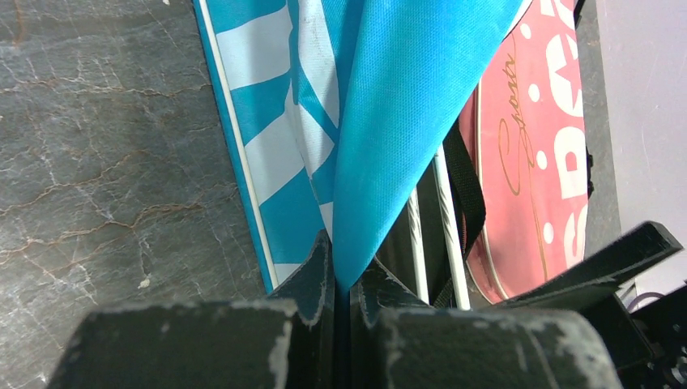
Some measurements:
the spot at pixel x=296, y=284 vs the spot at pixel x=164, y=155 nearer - The spot at pixel x=296, y=284.
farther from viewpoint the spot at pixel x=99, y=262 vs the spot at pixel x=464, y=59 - The spot at pixel x=99, y=262.
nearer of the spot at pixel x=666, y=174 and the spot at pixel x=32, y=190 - The spot at pixel x=32, y=190.
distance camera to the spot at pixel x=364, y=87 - 0.098 m.
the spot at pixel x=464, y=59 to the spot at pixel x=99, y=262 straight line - 0.157 m.
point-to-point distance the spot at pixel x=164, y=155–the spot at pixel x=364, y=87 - 0.111 m.
